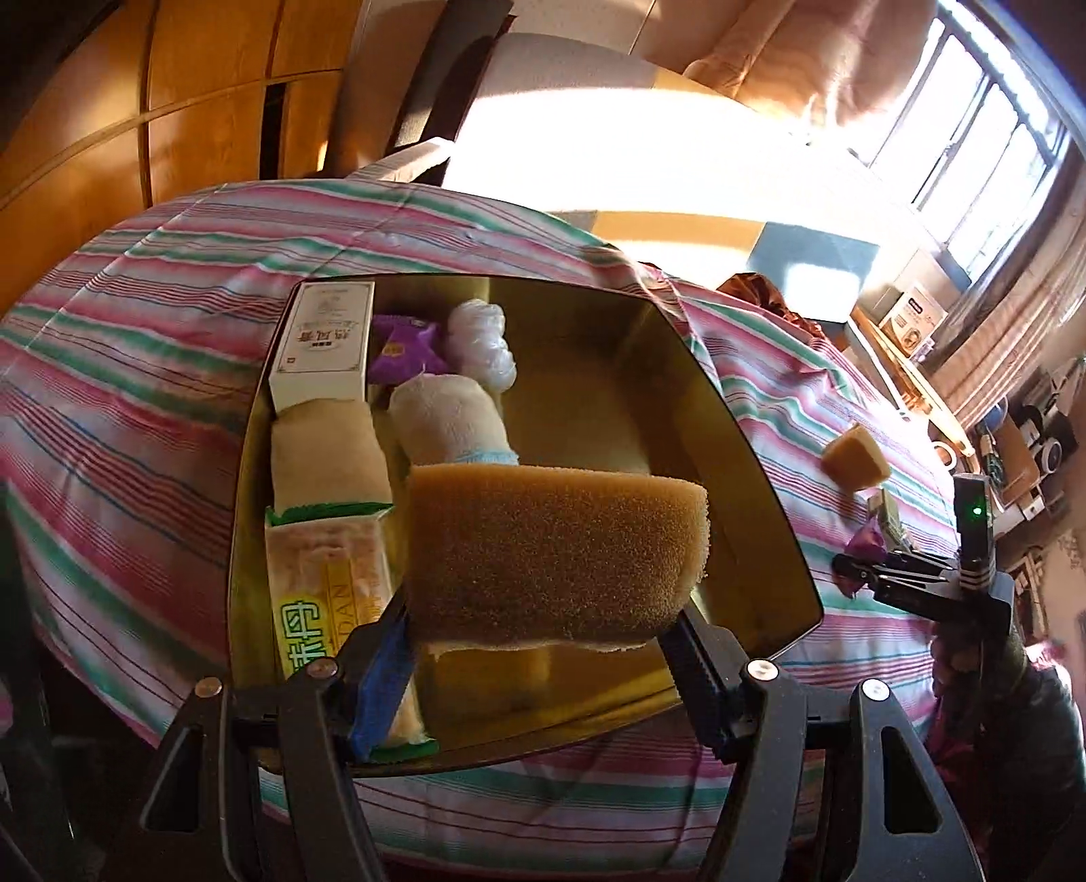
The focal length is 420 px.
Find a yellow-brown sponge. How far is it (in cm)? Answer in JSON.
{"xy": [556, 549], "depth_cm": 9.7}
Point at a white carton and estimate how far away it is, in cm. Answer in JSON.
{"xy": [326, 344], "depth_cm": 19.3}
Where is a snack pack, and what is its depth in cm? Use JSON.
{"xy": [326, 591], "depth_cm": 13.8}
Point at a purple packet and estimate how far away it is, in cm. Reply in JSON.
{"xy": [400, 341], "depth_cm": 23.8}
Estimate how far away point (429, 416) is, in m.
0.198
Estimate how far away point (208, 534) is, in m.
0.165
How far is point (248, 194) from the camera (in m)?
0.363
